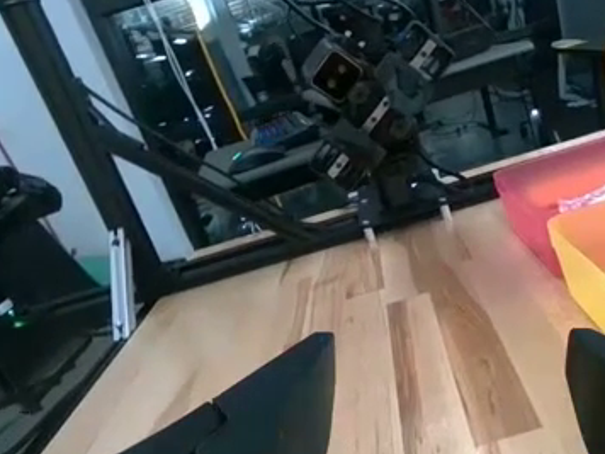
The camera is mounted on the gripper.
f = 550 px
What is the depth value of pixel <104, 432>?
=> Approximately 0.500 m.
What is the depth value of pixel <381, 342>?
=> Approximately 0.474 m.
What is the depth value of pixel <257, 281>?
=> Approximately 0.732 m.
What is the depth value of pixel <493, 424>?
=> Approximately 0.330 m.
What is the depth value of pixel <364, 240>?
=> Approximately 0.739 m.
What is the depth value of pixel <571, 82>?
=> Approximately 3.076 m.
